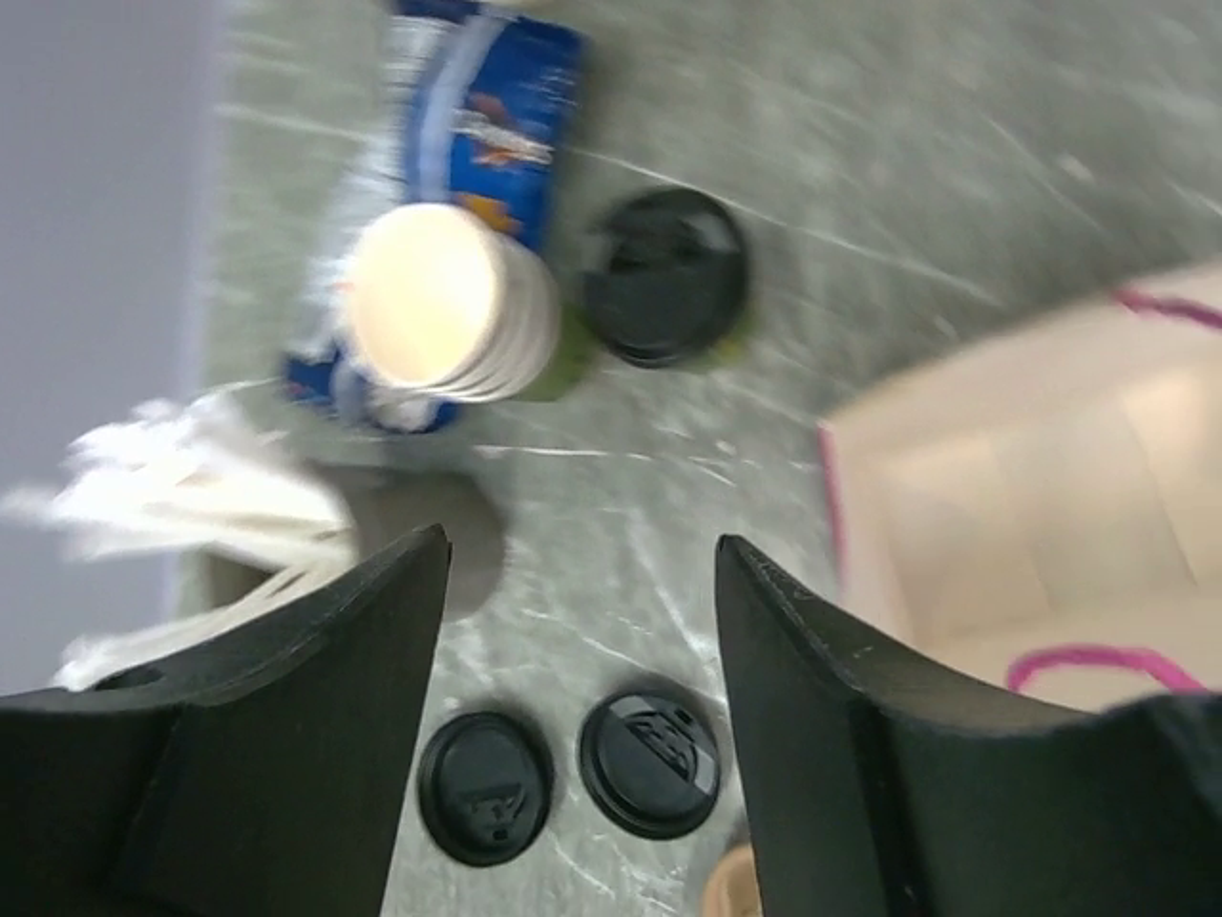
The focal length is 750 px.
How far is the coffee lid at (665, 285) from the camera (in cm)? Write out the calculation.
Real size ≈ 8.4 cm
Opposite edges: (665, 190), (665, 365)
Size in the image = 365 - 190 = 175 px
Depth = focal length * real size / size in the image = 750 * 8.4 / 175 = 36.0 cm
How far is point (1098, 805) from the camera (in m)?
0.038
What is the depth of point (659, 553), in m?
0.472
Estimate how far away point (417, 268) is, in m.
0.358
